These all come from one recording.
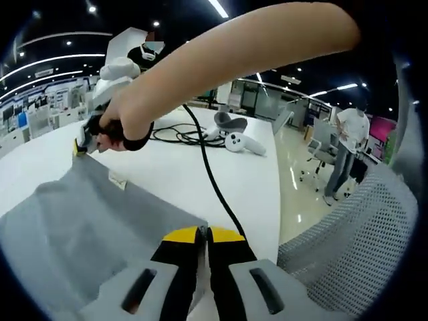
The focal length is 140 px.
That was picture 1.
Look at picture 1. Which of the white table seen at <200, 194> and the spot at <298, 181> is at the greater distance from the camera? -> spot at <298, 181>
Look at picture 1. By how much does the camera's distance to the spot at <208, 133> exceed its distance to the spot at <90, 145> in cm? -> 33.4
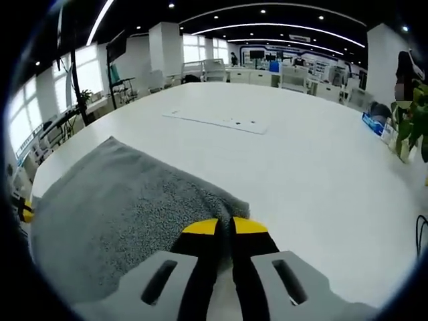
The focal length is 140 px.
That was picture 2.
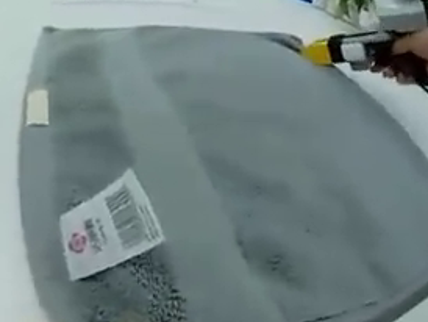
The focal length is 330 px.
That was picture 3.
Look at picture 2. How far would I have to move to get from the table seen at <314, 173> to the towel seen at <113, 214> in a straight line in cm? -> 26.7
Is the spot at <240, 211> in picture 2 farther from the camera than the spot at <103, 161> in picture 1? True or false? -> false
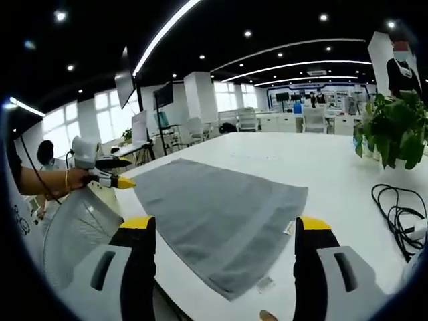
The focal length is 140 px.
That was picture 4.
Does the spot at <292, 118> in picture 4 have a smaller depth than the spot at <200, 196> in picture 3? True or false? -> false
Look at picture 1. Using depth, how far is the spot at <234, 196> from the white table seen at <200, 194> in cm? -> 6.4
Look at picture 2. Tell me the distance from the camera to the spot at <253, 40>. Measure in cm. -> 464.5
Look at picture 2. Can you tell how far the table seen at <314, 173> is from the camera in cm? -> 17.4
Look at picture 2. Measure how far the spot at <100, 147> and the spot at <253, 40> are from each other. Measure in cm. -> 702.9
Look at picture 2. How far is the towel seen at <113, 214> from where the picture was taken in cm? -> 11.2
